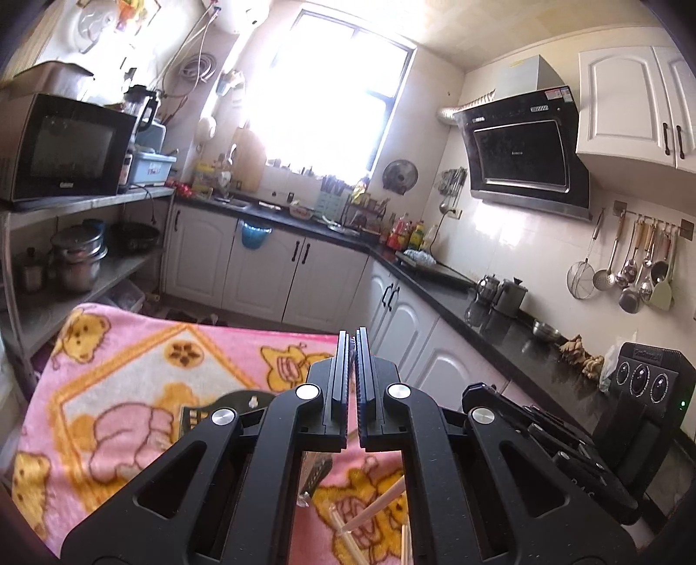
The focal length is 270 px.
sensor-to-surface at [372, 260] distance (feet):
5.3
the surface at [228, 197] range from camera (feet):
5.5
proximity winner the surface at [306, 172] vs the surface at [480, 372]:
surface at [480, 372]
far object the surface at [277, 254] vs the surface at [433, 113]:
surface at [433, 113]
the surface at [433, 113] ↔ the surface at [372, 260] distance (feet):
5.0
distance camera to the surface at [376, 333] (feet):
4.4
